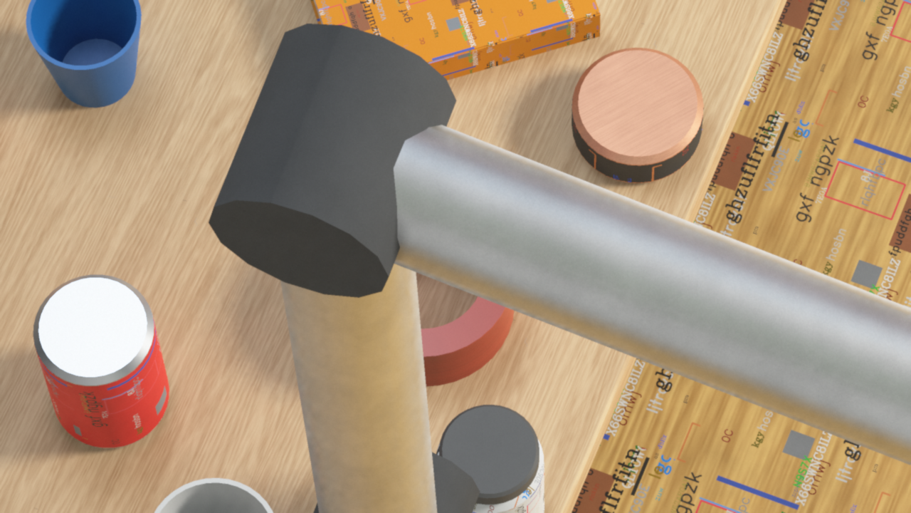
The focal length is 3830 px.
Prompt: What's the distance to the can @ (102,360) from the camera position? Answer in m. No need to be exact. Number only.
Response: 2.3

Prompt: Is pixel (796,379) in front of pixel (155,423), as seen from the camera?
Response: Yes

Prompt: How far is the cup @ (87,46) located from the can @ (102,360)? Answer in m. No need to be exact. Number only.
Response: 0.3

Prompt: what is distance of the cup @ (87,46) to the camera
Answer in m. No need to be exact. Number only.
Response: 2.5

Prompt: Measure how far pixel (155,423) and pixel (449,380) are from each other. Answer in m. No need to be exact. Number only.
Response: 0.2

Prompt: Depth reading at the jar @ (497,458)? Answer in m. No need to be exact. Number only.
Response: 2.3

